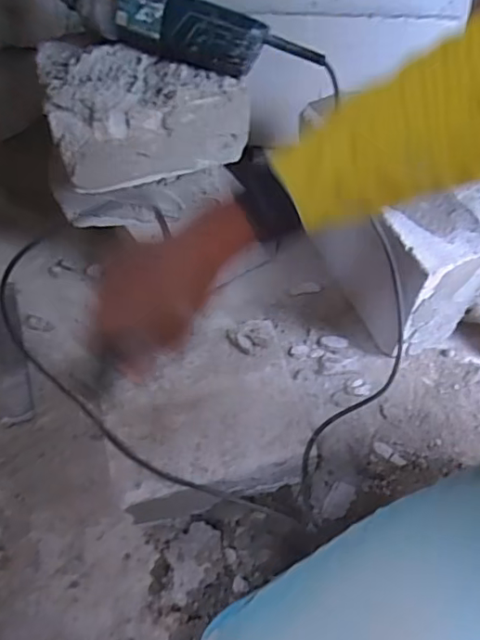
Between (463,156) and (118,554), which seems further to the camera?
(118,554)

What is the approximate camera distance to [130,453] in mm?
597

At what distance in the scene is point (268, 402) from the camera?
645 millimetres

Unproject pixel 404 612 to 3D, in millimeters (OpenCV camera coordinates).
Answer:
(92, 164, 287)

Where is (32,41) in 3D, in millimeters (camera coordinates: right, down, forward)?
(-341, -452, 903)

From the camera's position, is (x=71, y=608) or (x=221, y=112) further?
(x=221, y=112)

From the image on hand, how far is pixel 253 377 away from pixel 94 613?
0.339 m

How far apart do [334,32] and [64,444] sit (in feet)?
2.518

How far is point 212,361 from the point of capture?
2.221 feet

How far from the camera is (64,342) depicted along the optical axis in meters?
0.816

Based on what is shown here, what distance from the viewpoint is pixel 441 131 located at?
1.110 ft

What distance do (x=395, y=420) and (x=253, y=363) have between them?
222 mm

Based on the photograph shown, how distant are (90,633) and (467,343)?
2.108 ft

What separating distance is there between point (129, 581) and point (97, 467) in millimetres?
153

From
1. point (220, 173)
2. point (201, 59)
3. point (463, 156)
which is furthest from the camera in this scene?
point (220, 173)

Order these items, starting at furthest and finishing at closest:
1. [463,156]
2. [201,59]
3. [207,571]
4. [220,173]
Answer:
[220,173], [201,59], [207,571], [463,156]

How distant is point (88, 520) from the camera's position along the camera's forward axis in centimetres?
65.4

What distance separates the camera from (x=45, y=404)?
75.6 cm

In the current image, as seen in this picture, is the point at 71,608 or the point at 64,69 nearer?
the point at 71,608

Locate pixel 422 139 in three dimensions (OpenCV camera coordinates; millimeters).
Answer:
(113, -110, 343)

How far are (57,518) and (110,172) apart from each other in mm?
448

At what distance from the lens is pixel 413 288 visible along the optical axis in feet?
2.105

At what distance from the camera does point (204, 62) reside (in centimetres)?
65.6
